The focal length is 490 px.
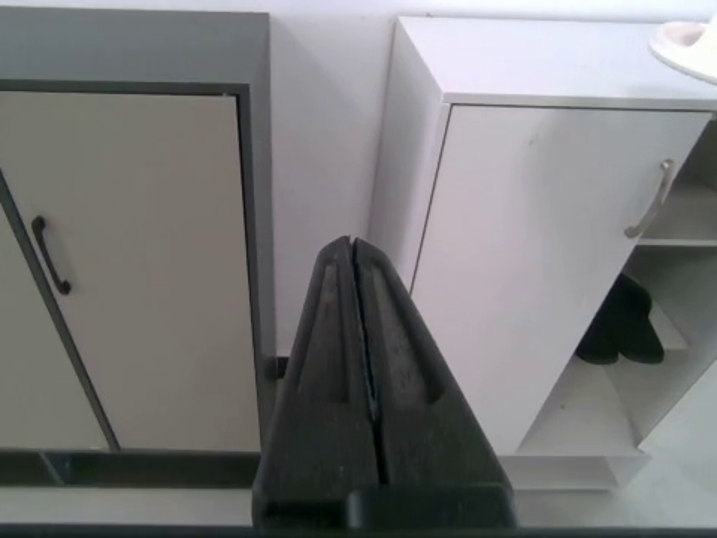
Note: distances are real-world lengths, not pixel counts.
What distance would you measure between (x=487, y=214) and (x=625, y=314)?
1.505 feet

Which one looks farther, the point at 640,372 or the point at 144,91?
the point at 640,372

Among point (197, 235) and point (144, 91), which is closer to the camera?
point (144, 91)

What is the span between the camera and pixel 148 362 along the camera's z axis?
657 mm

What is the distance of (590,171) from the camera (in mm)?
512

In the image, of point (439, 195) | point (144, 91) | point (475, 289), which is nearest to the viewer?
point (144, 91)

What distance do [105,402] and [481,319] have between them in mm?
558

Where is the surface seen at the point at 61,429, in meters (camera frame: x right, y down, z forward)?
(-0.479, 0.260, 0.759)

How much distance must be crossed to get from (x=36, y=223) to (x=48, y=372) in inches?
10.96

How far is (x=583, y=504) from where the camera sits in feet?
3.321

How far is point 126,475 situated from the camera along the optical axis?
0.906 m

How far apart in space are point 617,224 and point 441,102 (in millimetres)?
256

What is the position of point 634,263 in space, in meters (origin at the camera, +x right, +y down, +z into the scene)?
(0.504, -0.009, 0.972)

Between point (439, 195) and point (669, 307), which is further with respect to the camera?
point (669, 307)

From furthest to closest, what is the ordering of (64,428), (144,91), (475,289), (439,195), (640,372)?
(640,372) → (64,428) → (475,289) → (439,195) → (144,91)

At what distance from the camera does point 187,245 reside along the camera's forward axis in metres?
0.527

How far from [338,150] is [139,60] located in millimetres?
364

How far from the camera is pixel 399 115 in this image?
0.629 meters

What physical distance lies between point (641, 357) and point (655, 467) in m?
0.408

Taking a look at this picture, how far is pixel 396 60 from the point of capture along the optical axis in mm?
658

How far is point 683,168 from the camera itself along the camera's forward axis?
0.850 metres

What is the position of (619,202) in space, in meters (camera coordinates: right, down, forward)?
(0.267, -0.069, 0.544)

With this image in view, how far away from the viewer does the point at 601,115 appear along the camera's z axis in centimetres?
47.3
